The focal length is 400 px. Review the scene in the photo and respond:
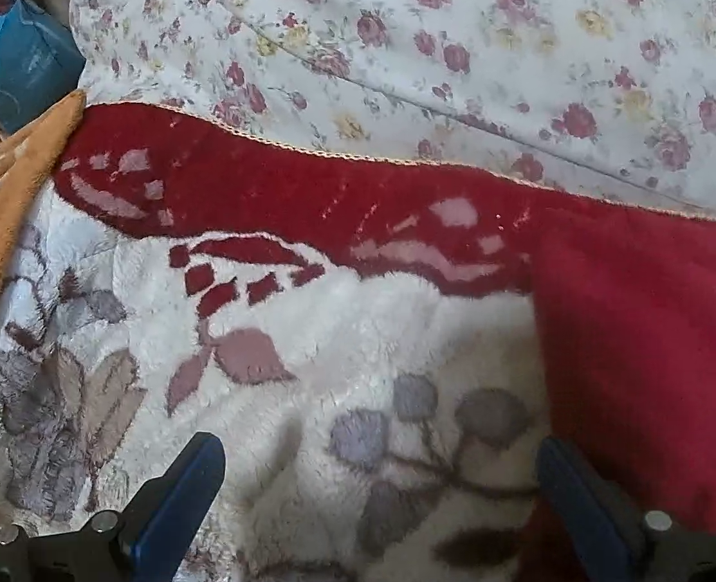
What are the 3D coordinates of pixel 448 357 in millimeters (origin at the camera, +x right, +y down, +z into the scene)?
(35, 26, 152)

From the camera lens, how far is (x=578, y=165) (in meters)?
0.238

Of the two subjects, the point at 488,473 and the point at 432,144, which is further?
the point at 432,144

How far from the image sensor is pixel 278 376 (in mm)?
170

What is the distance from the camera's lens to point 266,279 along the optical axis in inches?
9.15

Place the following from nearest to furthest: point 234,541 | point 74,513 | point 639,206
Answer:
point 234,541 → point 74,513 → point 639,206

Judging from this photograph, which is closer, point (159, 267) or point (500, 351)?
point (500, 351)

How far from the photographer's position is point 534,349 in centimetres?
14.7

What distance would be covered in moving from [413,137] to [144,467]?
0.271 m

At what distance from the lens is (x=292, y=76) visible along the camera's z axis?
28.6 cm

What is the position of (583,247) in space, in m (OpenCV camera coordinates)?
(0.096, -0.020, 0.149)

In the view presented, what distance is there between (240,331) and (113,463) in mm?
99

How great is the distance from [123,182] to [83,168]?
0.043m

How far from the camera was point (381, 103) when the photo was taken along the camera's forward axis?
0.893 ft

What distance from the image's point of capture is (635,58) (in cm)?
18.5

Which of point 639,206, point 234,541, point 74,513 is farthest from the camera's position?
point 639,206

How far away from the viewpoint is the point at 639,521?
58 millimetres

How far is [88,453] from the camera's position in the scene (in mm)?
165

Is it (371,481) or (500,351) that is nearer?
(371,481)

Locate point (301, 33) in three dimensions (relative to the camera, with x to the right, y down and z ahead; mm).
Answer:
(-48, -210, 270)

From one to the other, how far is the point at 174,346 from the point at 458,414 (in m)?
0.163

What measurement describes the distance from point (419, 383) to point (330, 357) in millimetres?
39

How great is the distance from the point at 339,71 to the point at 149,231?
18.2 cm
